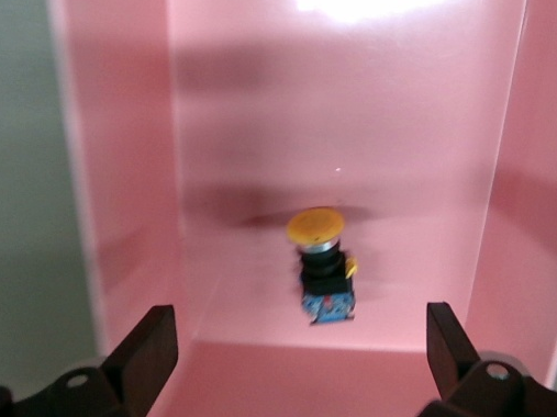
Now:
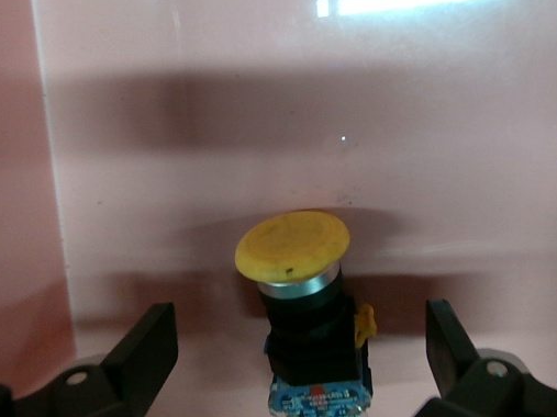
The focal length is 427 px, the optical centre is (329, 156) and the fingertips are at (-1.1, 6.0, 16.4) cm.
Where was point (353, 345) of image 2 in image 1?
[345, 276]
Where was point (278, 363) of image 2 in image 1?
[307, 285]
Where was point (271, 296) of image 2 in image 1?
[305, 252]
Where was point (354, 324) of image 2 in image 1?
[345, 266]
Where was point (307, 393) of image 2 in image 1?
[322, 300]
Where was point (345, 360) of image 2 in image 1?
[341, 282]
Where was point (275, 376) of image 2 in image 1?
[305, 292]
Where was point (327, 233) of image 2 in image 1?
[333, 220]
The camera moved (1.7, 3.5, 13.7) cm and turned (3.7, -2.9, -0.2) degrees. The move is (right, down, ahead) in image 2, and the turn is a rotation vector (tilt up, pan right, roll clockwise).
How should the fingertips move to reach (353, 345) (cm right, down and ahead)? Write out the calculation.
In image 1: (345, 276)
Lens distortion: small
With the camera's turn undone = (345, 276) rotated by (-3.7, 2.9, 0.2) degrees = (367, 307)
Parallax in y = 307 - 345 = -38 px
Pixels from centre = 307 - 156 = 151 px
Depth = (focal length · move down - pixels from centre · move ahead) / parallax = (427 · 3.5 - 151 · 13.7) / (-38) = (1494.5 - 2068.7) / (-38) = -574.2 / (-38) = 15.1 cm
Right of the camera = (x - centre x) · depth / focal length = (353 - 329) · 15.1 / 427 = 0.8 cm
Down from the camera = (y - centre y) · depth / focal length = (345 - 156) · 15.1 / 427 = 6.7 cm
From the fingertips = (right, down, depth) - fingertips = (0.8, 6.7, 15.1) - (-1.1, 6.0, 16.4) = (1.9, 0.7, -1.3) cm
Is that point where the fingertips would close? yes
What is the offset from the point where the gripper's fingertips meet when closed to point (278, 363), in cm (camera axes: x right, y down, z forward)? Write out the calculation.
In image 1: (307, 285)
Lens distortion: small
With the camera's turn undone = (307, 285) rotated by (-3.7, 2.9, 0.2) degrees = (328, 315)
Parallax in x = 328 - 278 = 50 px
Pixels from centre = 328 - 329 = -1 px
Depth = (focal length · move right - pixels from centre · move ahead) / parallax = (427 · 1.7 - (-1) · 13.7) / 50 = (725.9 - (-13.7)) / 50 = 739.6 / 50 = 14.8 cm
Right of the camera = (x - centre x) · depth / focal length = (278 - 329) · 14.8 / 427 = -1.8 cm
Down from the camera = (y - centre y) · depth / focal length = (363 - 156) · 14.8 / 427 = 7.2 cm
From the fingertips = (right, down, depth) - fingertips = (-1.8, 7.2, 14.8) - (-1.1, 6.0, 16.4) = (-0.7, 1.2, -1.6) cm
Is that point where the fingertips would close? maybe
